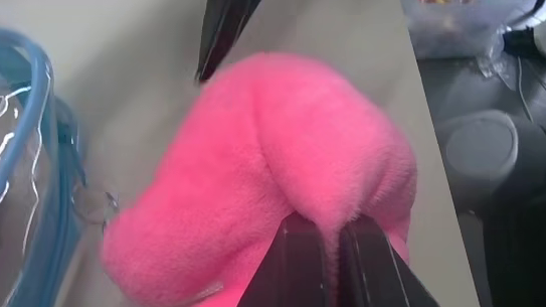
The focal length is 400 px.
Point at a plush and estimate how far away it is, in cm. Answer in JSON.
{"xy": [280, 139], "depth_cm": 9.6}
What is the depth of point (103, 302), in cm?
13.9
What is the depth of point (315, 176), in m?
0.086
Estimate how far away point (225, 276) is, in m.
0.108
